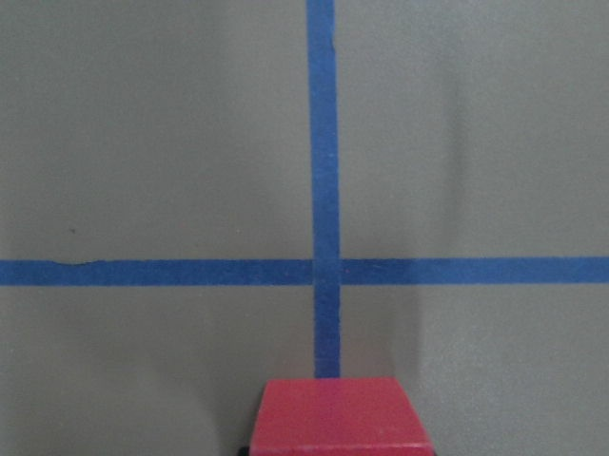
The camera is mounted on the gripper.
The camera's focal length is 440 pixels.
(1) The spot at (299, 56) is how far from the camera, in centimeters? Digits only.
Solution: 16.1
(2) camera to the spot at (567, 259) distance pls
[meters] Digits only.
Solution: 0.165
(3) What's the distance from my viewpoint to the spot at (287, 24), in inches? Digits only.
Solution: 6.3
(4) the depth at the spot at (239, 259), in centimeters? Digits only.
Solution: 16.8
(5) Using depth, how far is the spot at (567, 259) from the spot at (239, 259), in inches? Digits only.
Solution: 4.9
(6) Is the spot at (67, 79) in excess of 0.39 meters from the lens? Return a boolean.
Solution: false
